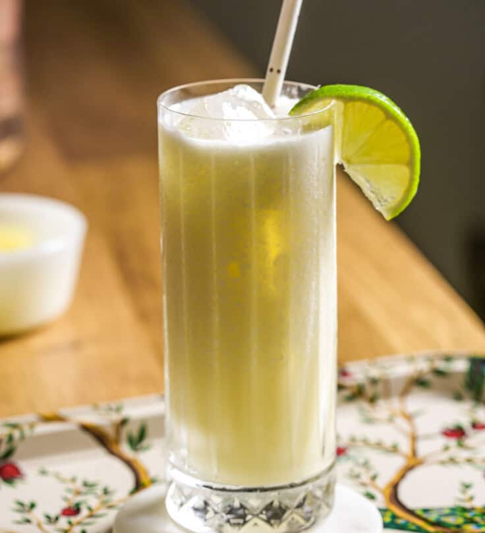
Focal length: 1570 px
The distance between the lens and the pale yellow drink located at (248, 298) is 53.9 centimeters.
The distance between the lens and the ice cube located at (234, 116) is 53.1 centimeters.
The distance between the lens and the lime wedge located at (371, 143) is 54.8 centimeters.
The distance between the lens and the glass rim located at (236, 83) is 57.4 centimeters.
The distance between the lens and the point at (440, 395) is 67.4 centimeters.
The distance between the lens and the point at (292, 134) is 53.0 centimeters.
